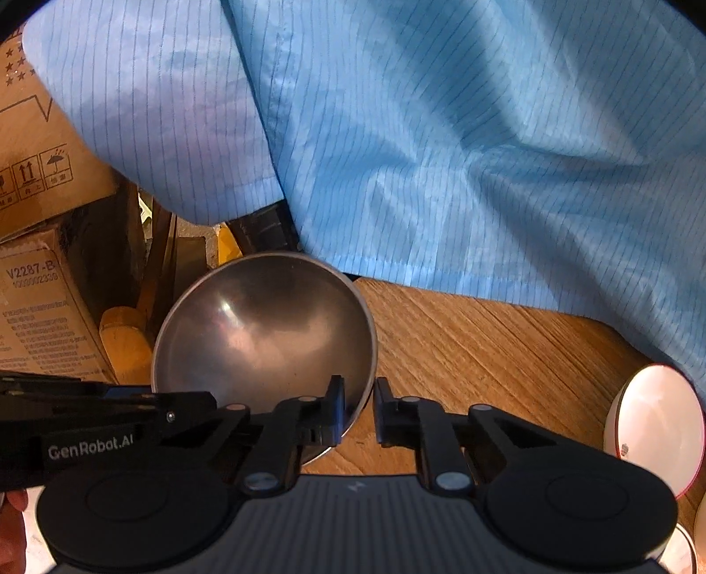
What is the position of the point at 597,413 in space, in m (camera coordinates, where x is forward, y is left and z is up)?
(0.154, -0.153, -0.077)

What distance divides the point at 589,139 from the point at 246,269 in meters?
0.211

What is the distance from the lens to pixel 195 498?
0.044 metres

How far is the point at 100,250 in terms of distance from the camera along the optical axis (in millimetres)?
241

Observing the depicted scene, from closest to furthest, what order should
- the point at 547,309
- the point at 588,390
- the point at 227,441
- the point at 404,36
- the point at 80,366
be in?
1. the point at 227,441
2. the point at 404,36
3. the point at 588,390
4. the point at 547,309
5. the point at 80,366

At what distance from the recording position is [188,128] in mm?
111

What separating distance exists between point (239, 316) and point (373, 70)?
14.9cm

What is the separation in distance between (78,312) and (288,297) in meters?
0.208

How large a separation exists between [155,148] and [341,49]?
0.300ft

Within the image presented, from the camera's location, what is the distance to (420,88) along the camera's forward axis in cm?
15.1

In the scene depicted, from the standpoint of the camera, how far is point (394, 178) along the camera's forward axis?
193 mm

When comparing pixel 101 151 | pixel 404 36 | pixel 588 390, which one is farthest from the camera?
pixel 588 390

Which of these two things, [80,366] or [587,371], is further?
[80,366]

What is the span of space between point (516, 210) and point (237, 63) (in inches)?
7.07

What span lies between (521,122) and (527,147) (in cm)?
2.0

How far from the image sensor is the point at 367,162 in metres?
0.176

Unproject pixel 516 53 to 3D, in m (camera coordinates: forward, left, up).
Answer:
(0.119, -0.081, 0.118)

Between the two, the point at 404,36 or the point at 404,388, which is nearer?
the point at 404,36

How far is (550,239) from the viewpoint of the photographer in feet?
0.587

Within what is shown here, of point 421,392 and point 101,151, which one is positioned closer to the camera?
point 101,151

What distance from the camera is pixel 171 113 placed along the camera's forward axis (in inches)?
4.04

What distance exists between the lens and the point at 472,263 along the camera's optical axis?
217 millimetres

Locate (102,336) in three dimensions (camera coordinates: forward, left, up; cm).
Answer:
(19.9, 19.4, -3.5)
